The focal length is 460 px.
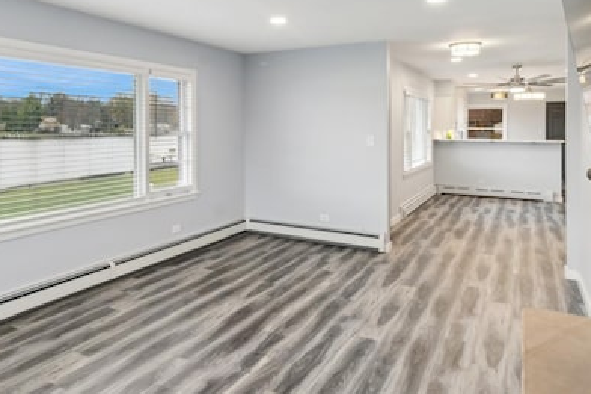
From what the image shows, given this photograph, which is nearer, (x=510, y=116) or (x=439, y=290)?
(x=439, y=290)

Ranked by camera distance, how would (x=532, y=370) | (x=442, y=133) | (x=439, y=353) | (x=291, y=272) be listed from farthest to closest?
(x=442, y=133)
(x=291, y=272)
(x=439, y=353)
(x=532, y=370)

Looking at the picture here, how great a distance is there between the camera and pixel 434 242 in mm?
6200

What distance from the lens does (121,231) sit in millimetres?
4385

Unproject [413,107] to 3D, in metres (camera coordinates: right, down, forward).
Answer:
(2.03, -1.59, 8.32)

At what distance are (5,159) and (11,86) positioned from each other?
0.57 metres

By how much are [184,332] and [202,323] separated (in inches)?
7.6

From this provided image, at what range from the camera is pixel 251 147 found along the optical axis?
6290mm

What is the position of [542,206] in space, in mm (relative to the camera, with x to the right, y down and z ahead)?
(4297, 112, 8876)

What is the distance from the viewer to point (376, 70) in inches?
216

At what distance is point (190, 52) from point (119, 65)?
1.15 m

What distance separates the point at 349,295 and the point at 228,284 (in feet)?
3.62

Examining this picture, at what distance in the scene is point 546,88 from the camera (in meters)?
12.1

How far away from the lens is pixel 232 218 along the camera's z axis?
6179mm

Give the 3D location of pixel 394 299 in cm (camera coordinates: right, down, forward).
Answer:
(81, 86, 418)

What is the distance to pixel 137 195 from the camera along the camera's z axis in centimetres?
461

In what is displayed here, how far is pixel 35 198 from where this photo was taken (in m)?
3.57

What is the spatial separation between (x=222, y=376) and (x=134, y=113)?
2.85 meters

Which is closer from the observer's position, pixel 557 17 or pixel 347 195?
pixel 557 17

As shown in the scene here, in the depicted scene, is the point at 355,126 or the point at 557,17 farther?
the point at 355,126

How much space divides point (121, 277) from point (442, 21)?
3.95 m

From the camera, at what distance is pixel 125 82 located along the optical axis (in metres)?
4.34

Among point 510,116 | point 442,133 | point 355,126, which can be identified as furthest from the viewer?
point 510,116
